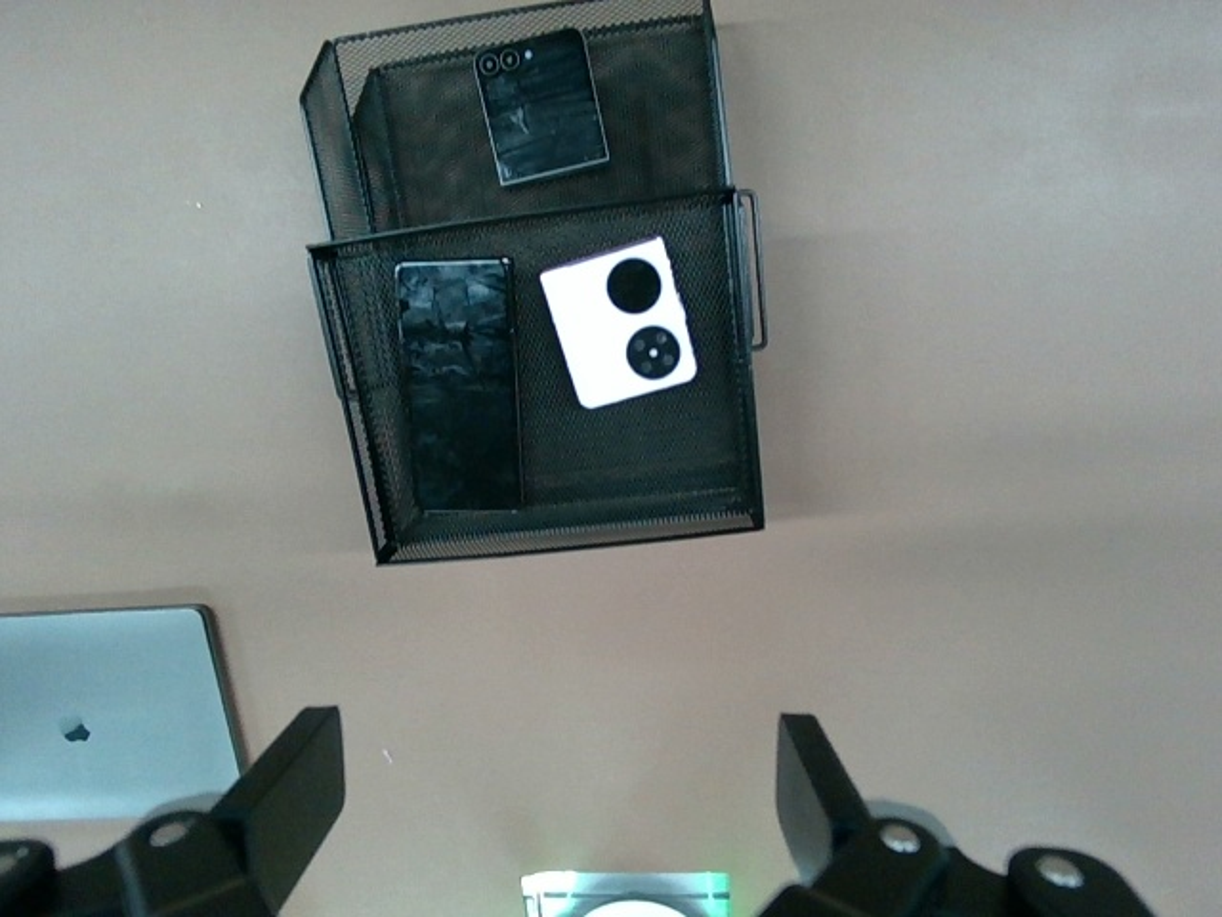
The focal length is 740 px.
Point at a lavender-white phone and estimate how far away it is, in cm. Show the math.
Pixel: (615, 321)
Edges: (600, 255), (642, 394)
Apparent size = √((642 - 600)² + (394 - 255)²) = 145 px
Real size ≈ 8.3 cm
Distance from the camera = focal length × real size / apparent size = 740 × 8.3 / 145 = 42.4 cm
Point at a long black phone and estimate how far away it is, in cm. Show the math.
Pixel: (461, 383)
Edges: (452, 260), (465, 509)
Apparent size = √((465 - 452)² + (509 - 260)²) = 249 px
Real size ≈ 15.4 cm
Distance from the camera = focal length × real size / apparent size = 740 × 15.4 / 249 = 45.8 cm
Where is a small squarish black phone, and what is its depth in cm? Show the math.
Pixel: (539, 107)
Edges: (485, 120), (594, 95)
Apparent size = √((594 - 485)² + (120 - 95)²) = 112 px
Real size ≈ 7.2 cm
Distance from the camera = focal length × real size / apparent size = 740 × 7.2 / 112 = 47.6 cm
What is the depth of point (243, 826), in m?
0.113
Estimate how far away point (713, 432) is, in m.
0.578
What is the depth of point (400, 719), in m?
0.675
